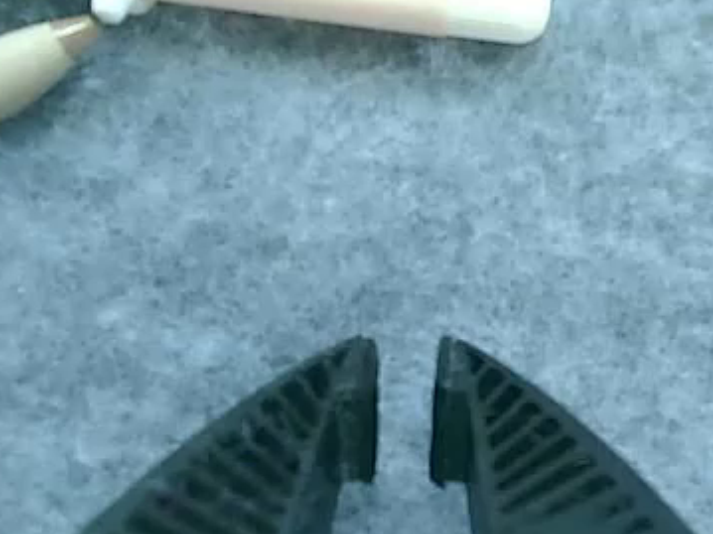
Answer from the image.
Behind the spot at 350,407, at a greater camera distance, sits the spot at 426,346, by 0.022 m.
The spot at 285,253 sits 0.138 m from the camera.
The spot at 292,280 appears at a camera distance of 0.138 m.
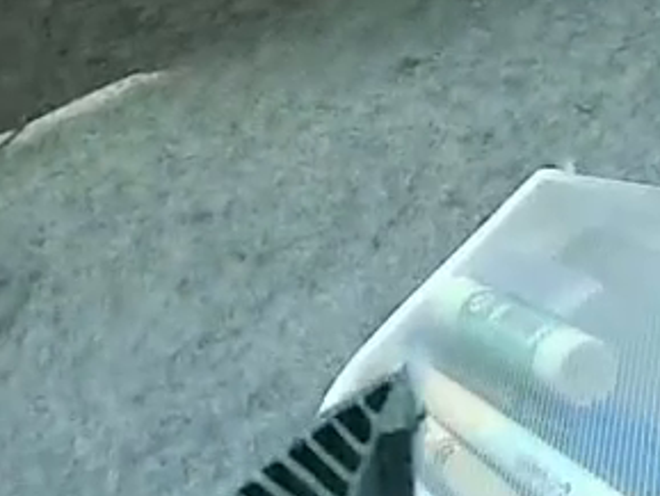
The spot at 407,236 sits 0.371 m from the camera.
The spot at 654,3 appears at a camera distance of 0.396 m.
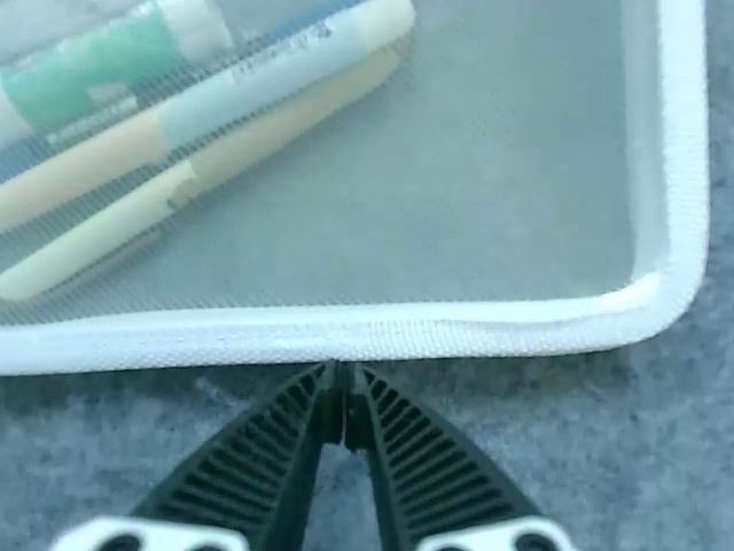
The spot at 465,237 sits 0.138 m from the camera.
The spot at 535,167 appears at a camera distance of 0.139 m.
